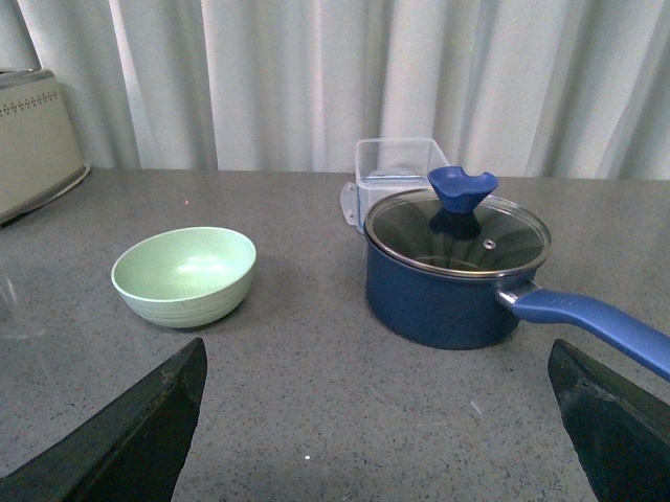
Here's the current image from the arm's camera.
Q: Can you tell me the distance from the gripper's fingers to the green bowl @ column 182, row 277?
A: ~0.39 m
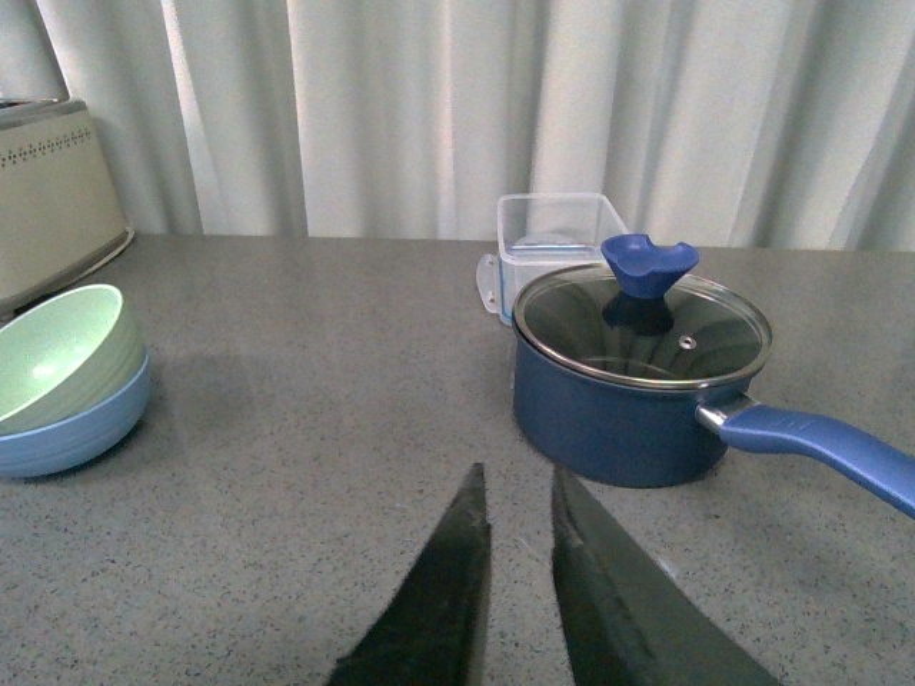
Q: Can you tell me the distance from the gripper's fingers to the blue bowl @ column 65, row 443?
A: ~0.36 m
